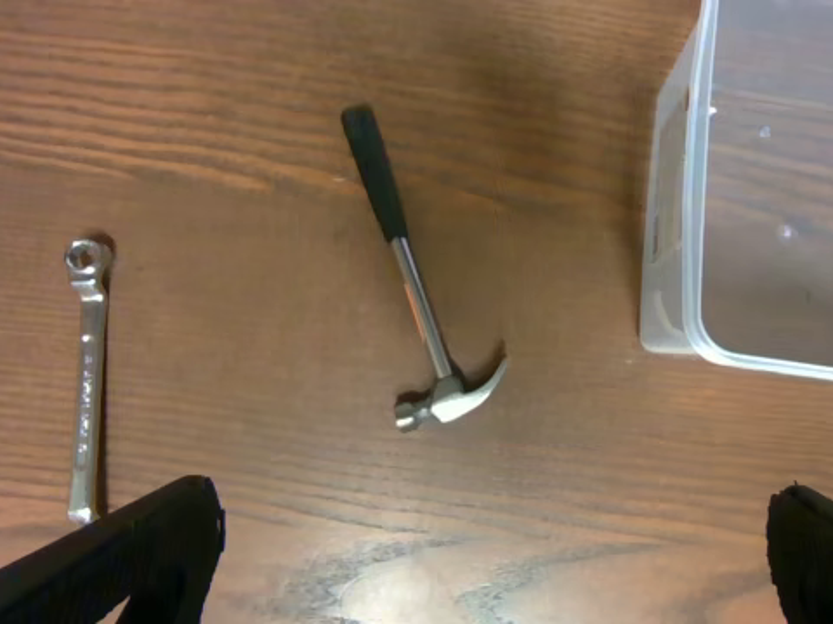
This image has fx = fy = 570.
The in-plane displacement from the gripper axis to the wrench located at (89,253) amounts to 219 millimetres to the left and 32 millimetres down.
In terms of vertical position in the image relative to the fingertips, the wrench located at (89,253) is further up.
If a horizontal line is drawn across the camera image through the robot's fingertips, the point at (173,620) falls below it.
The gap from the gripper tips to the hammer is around 203 millimetres.
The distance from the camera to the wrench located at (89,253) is 300 millimetres.
